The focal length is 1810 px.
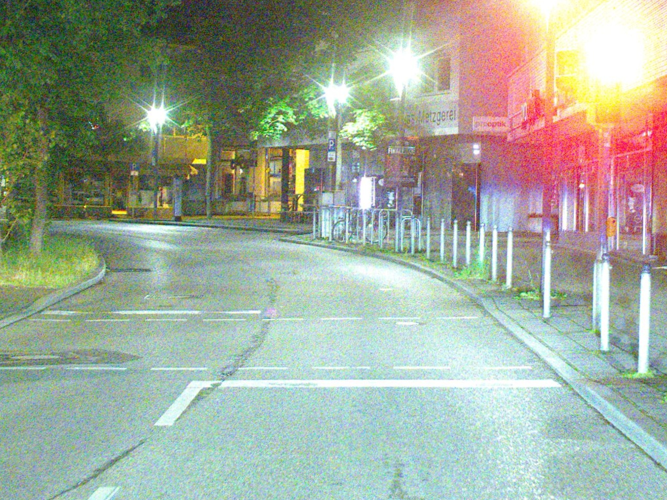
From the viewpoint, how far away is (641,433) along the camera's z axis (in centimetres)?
1123

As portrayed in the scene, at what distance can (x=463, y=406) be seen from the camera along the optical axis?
13033 mm

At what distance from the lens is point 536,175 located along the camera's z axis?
61.4 meters

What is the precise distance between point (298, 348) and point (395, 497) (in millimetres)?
8880

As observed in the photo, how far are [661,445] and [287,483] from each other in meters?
2.39

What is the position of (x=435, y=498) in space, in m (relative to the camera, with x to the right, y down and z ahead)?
(0.52, 1.26, 9.24)

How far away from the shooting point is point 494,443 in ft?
36.5

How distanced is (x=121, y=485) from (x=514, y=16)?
52.3m

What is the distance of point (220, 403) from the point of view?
526 inches

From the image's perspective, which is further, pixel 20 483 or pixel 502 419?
pixel 502 419

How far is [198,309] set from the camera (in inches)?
926

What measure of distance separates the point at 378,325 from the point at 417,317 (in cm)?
145

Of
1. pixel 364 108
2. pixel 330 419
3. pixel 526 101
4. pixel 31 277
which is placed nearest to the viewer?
pixel 330 419

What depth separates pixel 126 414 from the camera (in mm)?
12558

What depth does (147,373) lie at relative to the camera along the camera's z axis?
51.2 ft

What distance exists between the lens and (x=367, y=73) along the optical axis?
69.8 meters

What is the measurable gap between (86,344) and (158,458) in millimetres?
8140

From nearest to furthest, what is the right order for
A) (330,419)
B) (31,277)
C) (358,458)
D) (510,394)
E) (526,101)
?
1. (358,458)
2. (330,419)
3. (510,394)
4. (31,277)
5. (526,101)

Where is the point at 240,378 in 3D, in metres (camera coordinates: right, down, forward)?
(-0.77, 1.06, 15.05)

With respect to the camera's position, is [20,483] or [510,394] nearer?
[20,483]

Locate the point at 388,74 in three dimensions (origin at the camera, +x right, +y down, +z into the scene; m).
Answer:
(1.83, -5.86, 60.62)

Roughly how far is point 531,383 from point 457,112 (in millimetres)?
47234

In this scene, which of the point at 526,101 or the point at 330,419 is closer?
the point at 330,419
